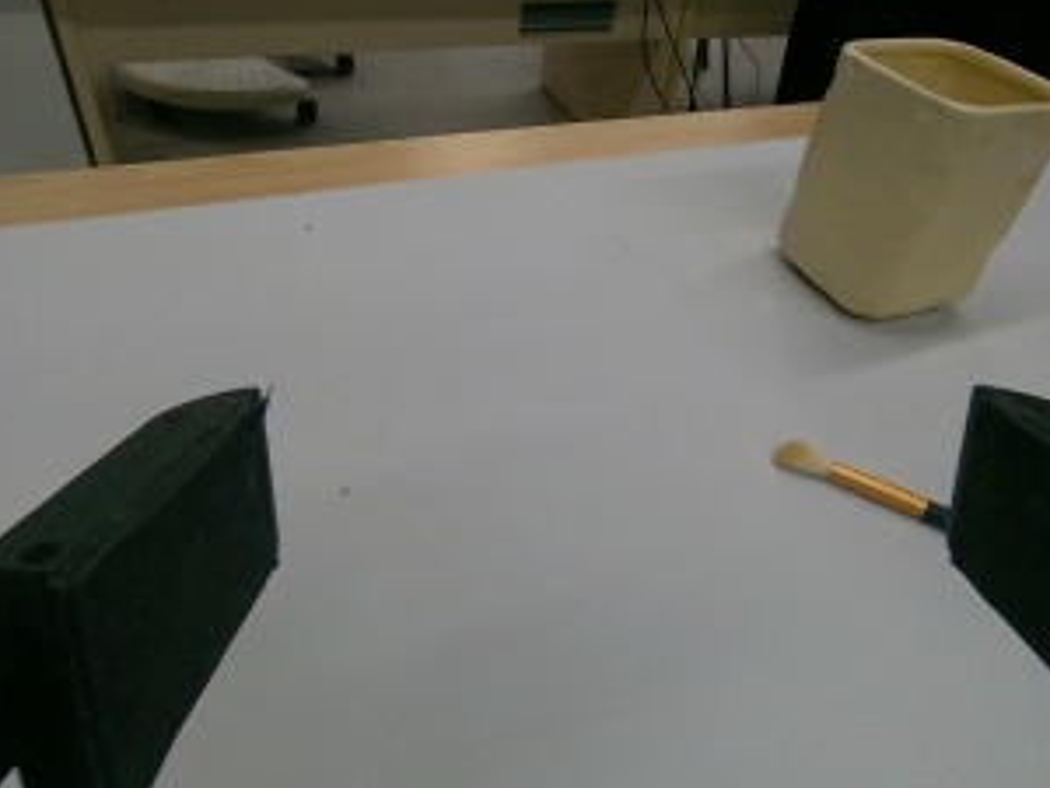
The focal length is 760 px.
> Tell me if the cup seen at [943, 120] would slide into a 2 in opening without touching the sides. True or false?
False
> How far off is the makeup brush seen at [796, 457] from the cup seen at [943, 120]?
5.7 in
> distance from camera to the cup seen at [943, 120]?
11.7 in
